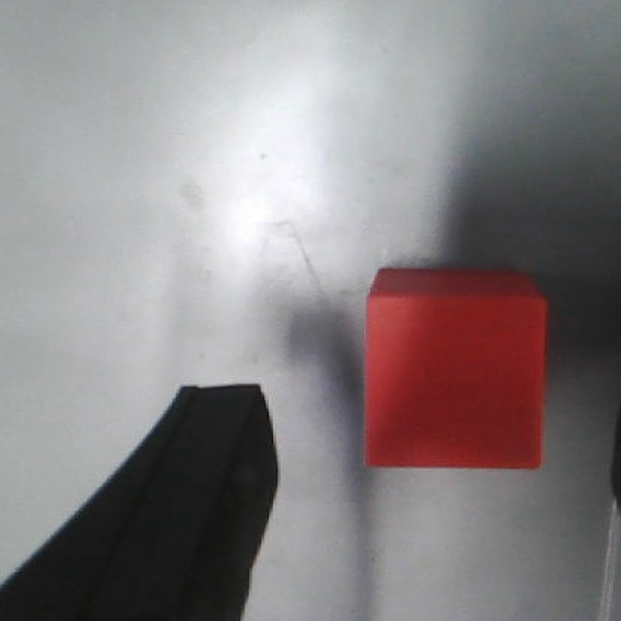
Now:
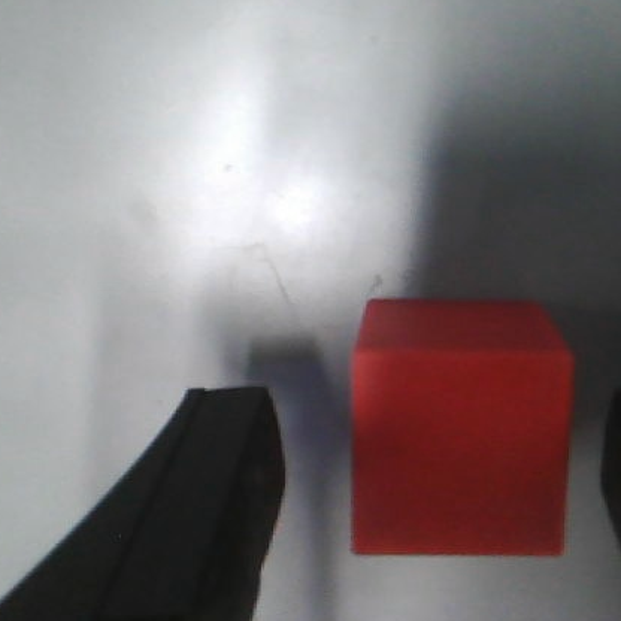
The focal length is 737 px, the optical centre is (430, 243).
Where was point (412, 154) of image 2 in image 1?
[417, 146]
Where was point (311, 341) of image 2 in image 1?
[331, 303]
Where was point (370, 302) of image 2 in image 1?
[381, 270]
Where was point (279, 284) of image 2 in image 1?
[304, 255]
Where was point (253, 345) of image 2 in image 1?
[283, 307]
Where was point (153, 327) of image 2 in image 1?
[197, 291]
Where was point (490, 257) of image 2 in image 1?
[482, 233]
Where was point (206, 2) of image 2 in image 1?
[249, 20]
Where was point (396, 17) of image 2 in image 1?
[404, 32]
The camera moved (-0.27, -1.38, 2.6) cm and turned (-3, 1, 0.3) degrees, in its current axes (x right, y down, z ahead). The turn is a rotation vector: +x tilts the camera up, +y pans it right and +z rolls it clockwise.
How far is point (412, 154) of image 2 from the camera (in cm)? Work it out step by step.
Same point in image 1: (417, 146)
Lens distortion: small
With the camera's turn undone = (417, 146) rotated by (3, -1, -0.3) degrees = (403, 106)
Shift in y = 106 − 154 = -48 px
Pixels from centre = 106 − 243 = -137 px
Depth = (focal length × move down − pixels from centre × move ahead) / shift = (737 × (-1.38) − (-137) × 2.6) / (-48) = (-1017.06 − (-356.2)) / (-48) = -660.86 / (-48) = 13.8 cm
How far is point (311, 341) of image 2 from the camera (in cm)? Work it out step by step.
Same point in image 1: (331, 303)
Lens distortion: small
With the camera's turn undone = (331, 303) rotated by (3, -1, -0.3) degrees = (318, 265)
Shift in y = 265 − 341 = -76 px
Pixels from centre = 265 − 243 = 22 px
Depth = (focal length × move down − pixels from centre × move ahead) / shift = (737 × (-1.38) − 22 × 2.6) / (-76) = (-1017.06 − 57.2) / (-76) = -1074.26 / (-76) = 14.1 cm
